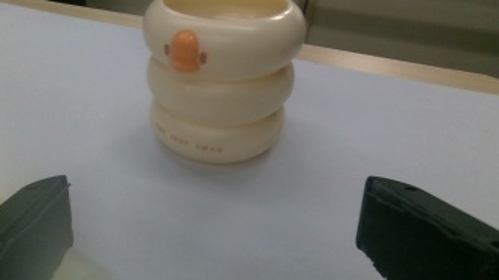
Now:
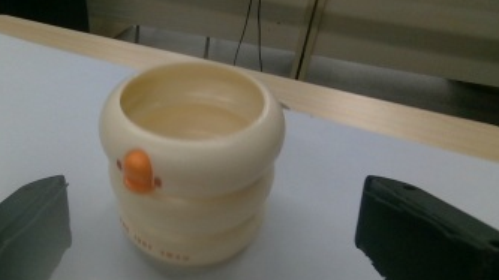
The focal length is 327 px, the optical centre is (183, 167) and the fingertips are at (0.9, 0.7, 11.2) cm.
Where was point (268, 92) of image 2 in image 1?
[290, 0]
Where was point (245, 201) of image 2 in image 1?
[272, 90]
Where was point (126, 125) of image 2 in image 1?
[173, 13]
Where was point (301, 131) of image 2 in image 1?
[309, 72]
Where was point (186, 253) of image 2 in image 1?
[220, 145]
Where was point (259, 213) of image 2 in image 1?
[282, 114]
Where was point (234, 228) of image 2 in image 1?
[262, 121]
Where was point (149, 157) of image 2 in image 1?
[196, 36]
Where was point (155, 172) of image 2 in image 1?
[201, 48]
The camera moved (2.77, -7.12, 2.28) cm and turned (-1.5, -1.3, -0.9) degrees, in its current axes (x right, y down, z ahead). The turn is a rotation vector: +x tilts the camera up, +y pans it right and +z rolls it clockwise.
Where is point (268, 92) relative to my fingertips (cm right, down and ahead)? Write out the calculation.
Match in image 1: (290, 0)
Lens distortion: small
Corrected for the turn = (290, 0) rotated by (1.5, 1.3, 0.9) degrees = (303, -11)
Parallax in y = -11 − 92 = -103 px
Pixels from centre = -11 − 167 = -178 px
Depth = (focal length × move down − pixels from centre × move ahead) / parallax = (327 × (-7.12) − (-178) × 2.28) / (-103) = (-2328.24 − (-405.84)) / (-103) = -1922.4 / (-103) = 18.7 cm
Right of the camera = (x − centre x) × depth / focal length = (268 − 183) × 18.7 / 327 = 4.9 cm
Down from the camera = (y − centre y) × depth / focal length = (92 − 167) × 18.7 / 327 = -4.3 cm
From the fingertips = (right, down, depth) − fingertips = (4.9, -4.3, 18.7) − (0.9, 0.7, 11.2) = (4.0, -5.0, 7.5) cm
Between the fingers? no
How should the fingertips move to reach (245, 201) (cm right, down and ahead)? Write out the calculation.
Match in image 1: (272, 90)
Lens distortion: small
Corrected for the turn = (272, 90) rotated by (1.5, 1.3, 0.9) degrees = (282, 82)
Parallax in y = 82 − 201 = -119 px
Pixels from centre = 82 − 167 = -85 px
Depth = (focal length × move down − pixels from centre × move ahead) / parallax = (327 × (-7.12) − (-85) × 2.28) / (-119) = (-2328.24 − (-193.8)) / (-119) = -2134.44 / (-119) = 17.9 cm
Right of the camera = (x − centre x) × depth / focal length = (245 − 183) × 17.9 / 327 = 3.4 cm
Down from the camera = (y − centre y) × depth / focal length = (201 − 167) × 17.9 / 327 = 1.9 cm
From the fingertips = (right, down, depth) − fingertips = (3.4, 1.9, 17.9) − (0.9, 0.7, 11.2) = (2.5, 1.2, 6.7) cm
Between the fingers? no
